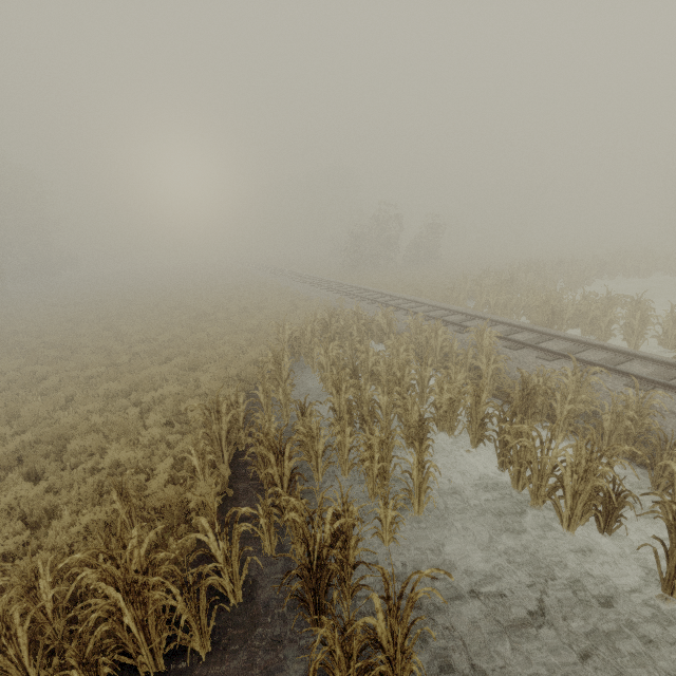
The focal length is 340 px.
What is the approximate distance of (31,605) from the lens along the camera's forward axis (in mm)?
4035

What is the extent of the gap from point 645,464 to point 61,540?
36.4 feet

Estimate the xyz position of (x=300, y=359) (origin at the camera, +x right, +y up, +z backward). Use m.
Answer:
(-1.57, -0.91, -14.20)

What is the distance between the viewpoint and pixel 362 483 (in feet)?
23.4

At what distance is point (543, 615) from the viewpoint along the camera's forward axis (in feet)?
15.1

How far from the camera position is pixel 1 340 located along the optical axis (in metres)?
20.0

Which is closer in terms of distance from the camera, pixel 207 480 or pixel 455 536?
pixel 455 536

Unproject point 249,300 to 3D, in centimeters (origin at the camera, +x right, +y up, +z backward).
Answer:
(-647, 275, -2478)

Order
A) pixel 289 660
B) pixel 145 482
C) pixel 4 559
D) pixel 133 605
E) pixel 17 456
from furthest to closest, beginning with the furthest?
pixel 17 456
pixel 145 482
pixel 4 559
pixel 289 660
pixel 133 605

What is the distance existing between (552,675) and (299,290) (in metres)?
25.8

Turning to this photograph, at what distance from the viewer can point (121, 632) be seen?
384 cm

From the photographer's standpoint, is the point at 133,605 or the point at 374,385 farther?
the point at 374,385

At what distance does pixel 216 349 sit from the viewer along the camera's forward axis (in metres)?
14.9

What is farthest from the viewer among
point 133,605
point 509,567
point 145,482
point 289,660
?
point 145,482

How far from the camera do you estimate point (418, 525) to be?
6055 mm

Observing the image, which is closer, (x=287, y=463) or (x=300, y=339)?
(x=287, y=463)

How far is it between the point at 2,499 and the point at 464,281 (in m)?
21.2

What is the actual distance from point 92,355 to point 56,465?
8055mm

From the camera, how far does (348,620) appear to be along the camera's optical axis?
3.55 m

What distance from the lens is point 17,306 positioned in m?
30.1

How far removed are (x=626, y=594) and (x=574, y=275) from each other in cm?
2130

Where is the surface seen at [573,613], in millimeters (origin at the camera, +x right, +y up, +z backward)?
(3200, -3746, -4602)
